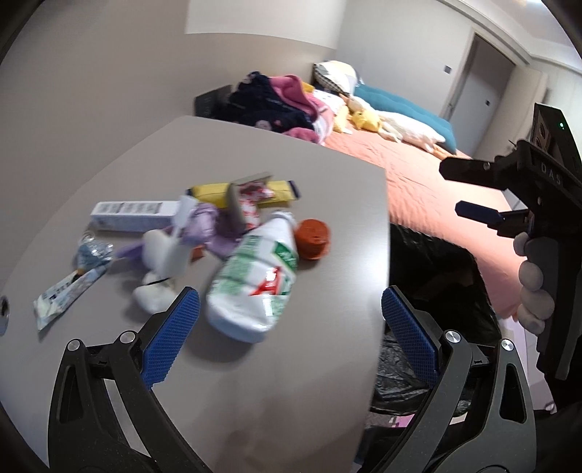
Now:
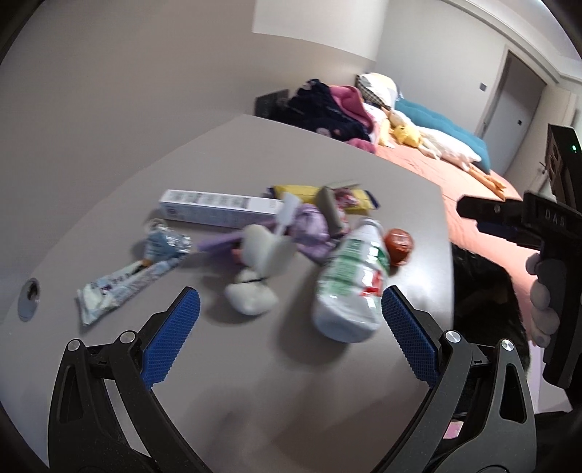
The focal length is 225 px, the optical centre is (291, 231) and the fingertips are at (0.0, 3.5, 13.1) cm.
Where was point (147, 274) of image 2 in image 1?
[81, 282]
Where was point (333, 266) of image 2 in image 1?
[227, 265]
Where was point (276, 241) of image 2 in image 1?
[172, 243]
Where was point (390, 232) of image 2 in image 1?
[301, 224]
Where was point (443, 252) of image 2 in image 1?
[380, 240]
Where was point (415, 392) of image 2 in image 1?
[322, 390]
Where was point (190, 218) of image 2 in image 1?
[116, 227]
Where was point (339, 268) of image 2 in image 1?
[233, 266]
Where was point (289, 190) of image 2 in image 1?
[202, 190]
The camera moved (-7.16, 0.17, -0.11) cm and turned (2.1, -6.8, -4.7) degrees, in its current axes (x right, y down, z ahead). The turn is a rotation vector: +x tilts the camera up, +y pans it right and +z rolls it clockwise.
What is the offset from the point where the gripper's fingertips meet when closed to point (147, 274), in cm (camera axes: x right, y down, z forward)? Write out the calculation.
Same point in image 1: (81, 282)
Lens distortion: too large to triangulate
Estimated depth ≈ 18.3 cm
Right of the camera ≈ -14.0 cm
Down from the camera ≈ 4.2 cm
Offset = (right, down, depth) - fingertips = (-14.0, 4.2, 18.3) - (0.0, 3.5, 13.1) = (-14.0, 0.7, 5.2) cm
Between the fingers? no
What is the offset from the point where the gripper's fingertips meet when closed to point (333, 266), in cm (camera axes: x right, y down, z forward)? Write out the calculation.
Same point in image 1: (227, 265)
Lens distortion: small
Without the rotation = (227, 265) rotated by (-2.1, 6.8, 4.7) degrees = (252, 268)
Shift in x = 252 - 333 = -81 px
Pixels from centre = 252 - 291 = -39 px
Depth = (focal length × move right - pixels from centre × move ahead) / shift = (225 × (-7.16) - (-39) × (-0.11)) / (-81) = (-1611 - 4.29) / (-81) = -1615.29 / (-81) = 19.9 cm
Right of the camera = (x - centre x) × depth / focal length = (333 - 291) × 19.9 / 225 = 3.7 cm
Down from the camera = (y - centre y) × depth / focal length = (266 - 231) × 19.9 / 225 = 3.1 cm
Offset = (right, down, depth) - fingertips = (3.7, 3.1, 19.9) - (0.0, 3.5, 13.1) = (3.7, -0.4, 6.8) cm
Between the fingers? no
